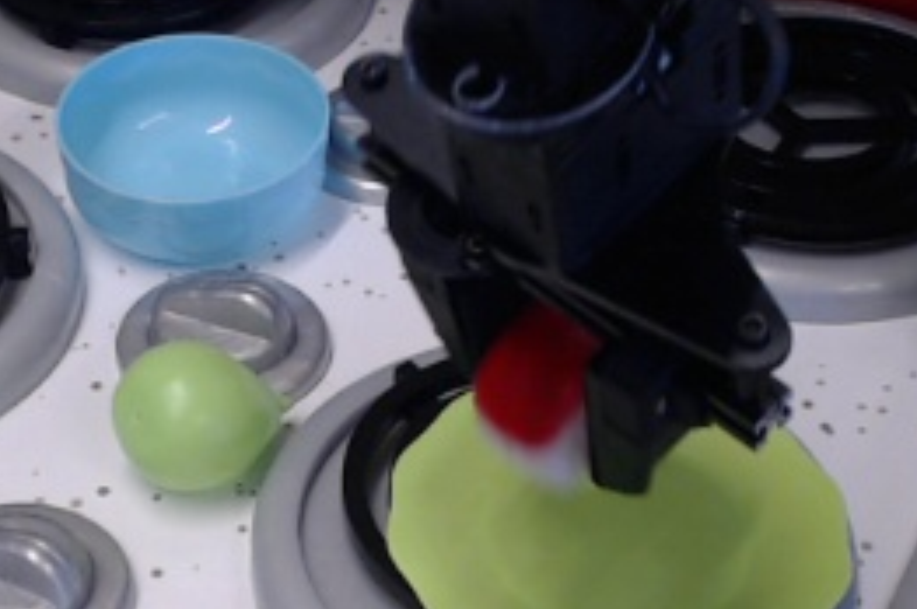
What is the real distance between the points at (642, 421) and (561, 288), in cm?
3.0
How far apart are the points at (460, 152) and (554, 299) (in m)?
0.043
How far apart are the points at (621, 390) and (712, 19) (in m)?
0.066
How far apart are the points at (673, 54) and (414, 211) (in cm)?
6.8
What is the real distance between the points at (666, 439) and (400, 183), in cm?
6.9
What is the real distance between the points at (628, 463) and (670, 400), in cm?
2.7
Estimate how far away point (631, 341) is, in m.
0.379
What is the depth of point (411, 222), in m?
0.396
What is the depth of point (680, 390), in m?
0.376
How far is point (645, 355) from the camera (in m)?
0.372
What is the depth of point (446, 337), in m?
0.429
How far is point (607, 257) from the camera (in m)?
0.366
